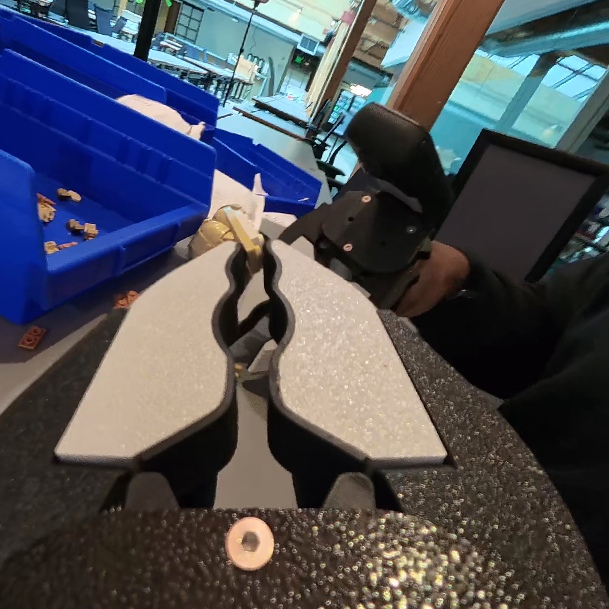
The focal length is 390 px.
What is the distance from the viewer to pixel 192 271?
10.4 cm

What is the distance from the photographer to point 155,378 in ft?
0.243

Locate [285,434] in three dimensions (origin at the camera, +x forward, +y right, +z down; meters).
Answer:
(0.072, -0.005, 0.023)

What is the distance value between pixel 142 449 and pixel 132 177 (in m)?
0.362

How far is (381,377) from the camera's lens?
0.081m

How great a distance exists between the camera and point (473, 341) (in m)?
0.413

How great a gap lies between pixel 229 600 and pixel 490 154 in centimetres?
95.0

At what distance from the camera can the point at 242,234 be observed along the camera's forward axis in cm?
14.5

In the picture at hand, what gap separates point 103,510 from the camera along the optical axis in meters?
0.055

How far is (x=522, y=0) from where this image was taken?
12.917 ft

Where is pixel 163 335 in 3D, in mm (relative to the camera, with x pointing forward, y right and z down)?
(84, -32, 7)

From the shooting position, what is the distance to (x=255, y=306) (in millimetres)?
263

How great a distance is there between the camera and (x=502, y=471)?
0.223 feet

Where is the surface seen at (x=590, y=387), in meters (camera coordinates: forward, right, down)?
(0.303, 0.191, 0.054)
